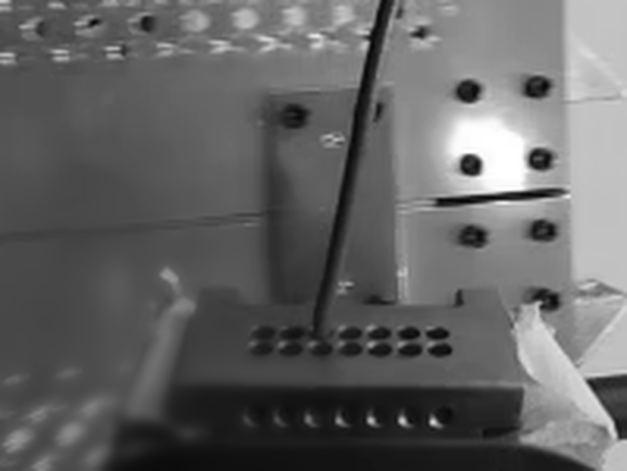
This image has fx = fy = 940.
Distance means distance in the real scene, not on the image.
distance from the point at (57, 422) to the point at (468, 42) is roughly 23cm
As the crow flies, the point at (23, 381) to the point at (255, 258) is 10cm.
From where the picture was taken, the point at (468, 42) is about 38cm away.
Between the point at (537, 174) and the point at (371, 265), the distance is 8cm.
